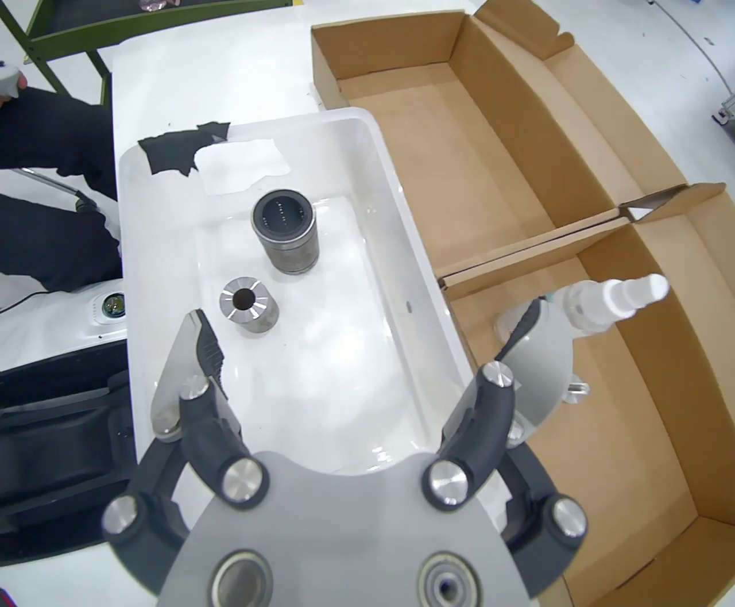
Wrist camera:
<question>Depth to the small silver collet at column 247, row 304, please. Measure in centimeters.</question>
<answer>Approximately 23 centimeters</answer>
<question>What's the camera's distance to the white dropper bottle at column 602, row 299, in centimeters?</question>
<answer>Approximately 16 centimeters</answer>
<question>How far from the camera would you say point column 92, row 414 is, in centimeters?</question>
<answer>Approximately 49 centimeters</answer>
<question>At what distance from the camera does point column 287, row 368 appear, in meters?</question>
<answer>Approximately 0.25 meters</answer>
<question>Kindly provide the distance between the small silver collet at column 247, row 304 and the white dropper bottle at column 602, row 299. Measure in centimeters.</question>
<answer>Approximately 25 centimeters</answer>
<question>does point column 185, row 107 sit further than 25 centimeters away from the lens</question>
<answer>Yes</answer>
